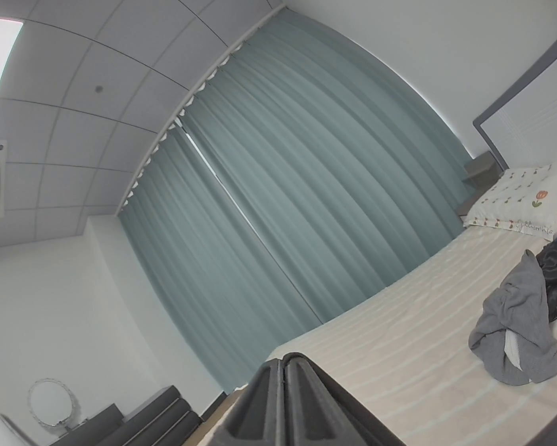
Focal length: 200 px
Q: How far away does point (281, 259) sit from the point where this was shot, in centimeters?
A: 165.7 centimeters
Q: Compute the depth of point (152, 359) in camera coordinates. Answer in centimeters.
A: 172.5 centimeters
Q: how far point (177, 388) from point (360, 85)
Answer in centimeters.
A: 334.0 centimeters
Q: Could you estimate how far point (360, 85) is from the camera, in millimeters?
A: 1411 millimeters
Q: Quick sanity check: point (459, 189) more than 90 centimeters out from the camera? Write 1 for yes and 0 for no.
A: 1
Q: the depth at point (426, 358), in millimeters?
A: 403 millimeters
